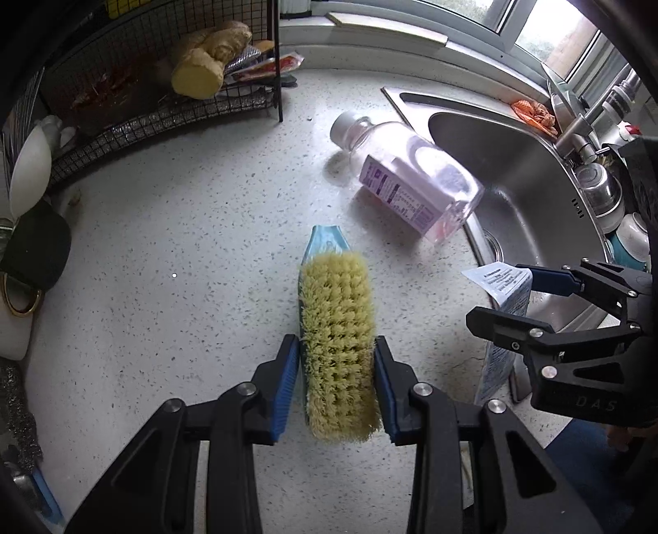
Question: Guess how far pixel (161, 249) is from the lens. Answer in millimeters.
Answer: 164 mm.

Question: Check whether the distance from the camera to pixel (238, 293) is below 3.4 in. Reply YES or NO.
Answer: NO

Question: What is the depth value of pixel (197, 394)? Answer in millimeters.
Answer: About 136 mm.

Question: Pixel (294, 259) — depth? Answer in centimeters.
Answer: That's 18 cm.

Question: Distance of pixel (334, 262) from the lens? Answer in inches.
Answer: Roughly 4 in from the viewpoint.

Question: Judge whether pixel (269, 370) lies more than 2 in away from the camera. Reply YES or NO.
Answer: YES

